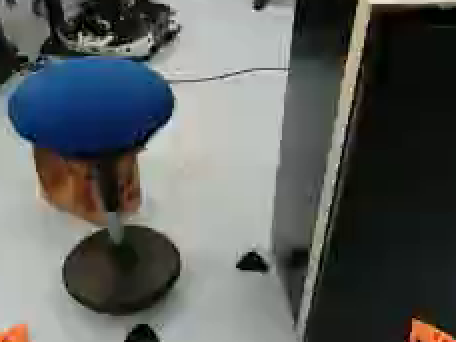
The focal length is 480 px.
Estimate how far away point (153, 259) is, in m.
1.280
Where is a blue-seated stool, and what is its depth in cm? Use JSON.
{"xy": [91, 111], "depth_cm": 93.7}
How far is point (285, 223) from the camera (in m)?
1.232
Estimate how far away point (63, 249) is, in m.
1.420
